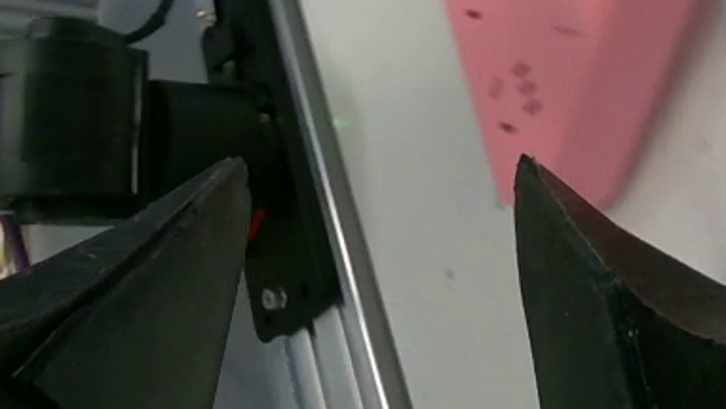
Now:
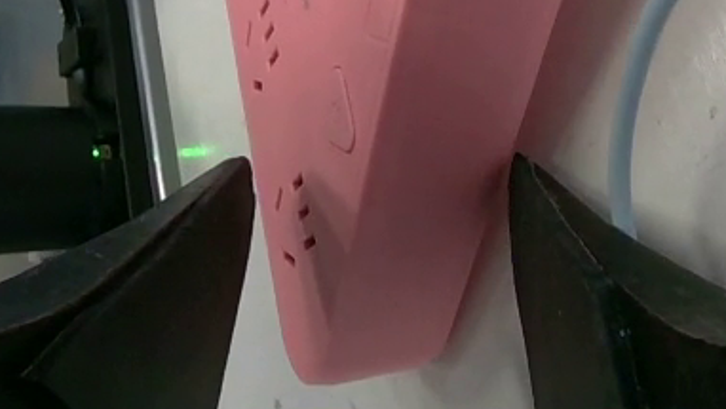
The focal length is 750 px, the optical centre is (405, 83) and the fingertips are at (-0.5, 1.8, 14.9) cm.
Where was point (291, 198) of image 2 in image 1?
[513, 84]
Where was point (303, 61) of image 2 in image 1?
out of view
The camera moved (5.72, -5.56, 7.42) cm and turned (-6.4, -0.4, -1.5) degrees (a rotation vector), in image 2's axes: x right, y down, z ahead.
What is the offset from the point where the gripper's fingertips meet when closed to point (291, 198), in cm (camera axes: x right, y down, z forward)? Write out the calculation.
Match in image 1: (513, 84)
Lens distortion: small
Without the rotation = (513, 84) rotated by (6.4, 0.4, 1.5) degrees = (520, 3)
Disparity in x = 520 − 291 = 229 px
Pixels from centre = 520 − 405 = 115 px
Depth = (focal length × move right − pixels from centre × move ahead) / disparity = (750 × 5.72 − 115 × 7.42) / 229 = (4290 − 853.3) / 229 = 3436.7 / 229 = 15.0 cm
Right of the camera = (x − centre x) × depth / focal length = (291 − 405) × 15.0 / 750 = -2.3 cm
Down from the camera = (y − centre y) × depth / focal length = (198 − 83) × 15.0 / 750 = 2.3 cm
Offset = (right, down, depth) − fingertips = (-2.3, 2.3, 15.0) − (-0.5, 1.8, 14.9) = (-1.8, 0.5, 0.1) cm
Between the fingers? yes
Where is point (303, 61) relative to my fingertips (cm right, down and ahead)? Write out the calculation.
Match in image 1: out of view, so can't triangulate
Estimated depth ≈ 14.6 cm
Right of the camera = (x − centre x) × depth / focal length = (303 − 405) × 14.6 / 750 = -2.0 cm
Down from the camera = (y − centre y) × depth / focal length = (61 − 83) × 14.6 / 750 = -0.4 cm
Offset = (right, down, depth) − fingertips = (-2.0, -0.4, 14.6) − (-0.5, 1.8, 14.9) = (-1.5, -2.2, -0.3) cm
Between the fingers? no
